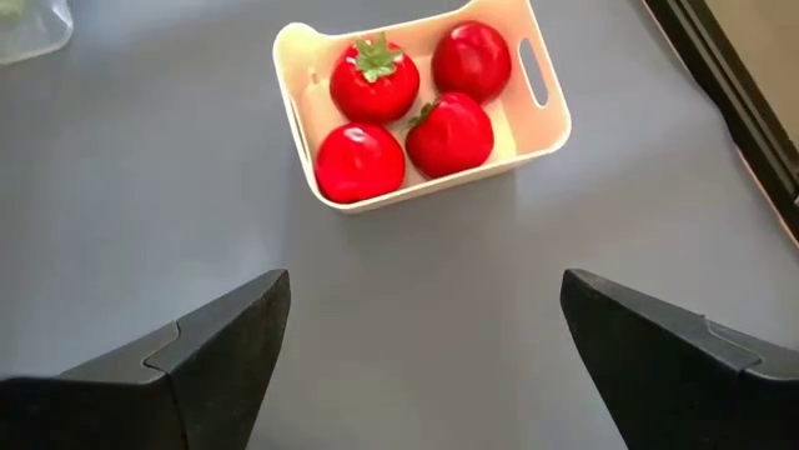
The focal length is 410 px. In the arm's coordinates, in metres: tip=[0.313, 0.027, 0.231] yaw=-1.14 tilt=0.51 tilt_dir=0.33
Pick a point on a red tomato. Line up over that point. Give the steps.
Red tomato: pixel (472, 54)
Where the gripper would land: (394, 287)
Gap right in the picture: about 0.056 m
Gap up in the picture: about 0.182 m
Picture right, in the arm's axes = (cos(yaw), sin(yaw)) = (cos(-1.14), sin(-1.14)) = (0.418, -0.909)
Picture up, in the arm's axes = (-sin(yaw), cos(yaw)) = (0.909, 0.418)
Move = gap right * picture right + gap up * picture up = 0.056 * (0.418, -0.909) + 0.182 * (0.909, 0.418) = (0.189, 0.025) m
New position = tip + move = (0.313, 0.027) + (0.189, 0.025) = (0.502, 0.052) m
Length of the move = sqrt(0.189^2 + 0.025^2) = 0.191 m
Lined up to begin with (within 0.02 m)? 0.191 >= 0.02, so no
